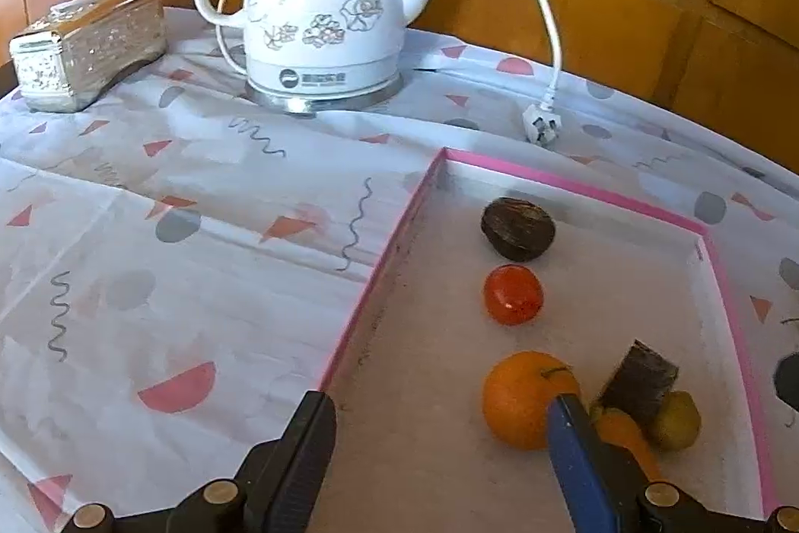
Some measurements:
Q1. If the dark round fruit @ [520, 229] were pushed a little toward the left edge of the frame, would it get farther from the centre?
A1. No

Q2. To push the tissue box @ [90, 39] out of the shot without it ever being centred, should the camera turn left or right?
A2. Right

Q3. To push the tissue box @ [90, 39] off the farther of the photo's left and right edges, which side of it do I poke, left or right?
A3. Left

